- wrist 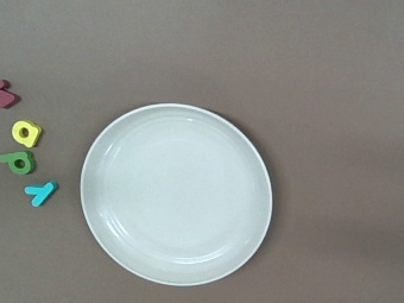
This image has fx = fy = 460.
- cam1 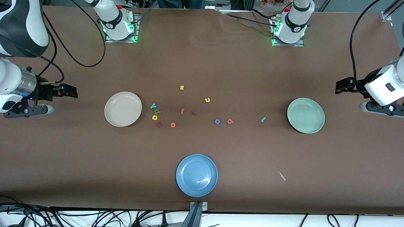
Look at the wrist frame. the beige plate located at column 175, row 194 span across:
20 centimeters
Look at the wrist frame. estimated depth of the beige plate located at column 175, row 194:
49 centimeters
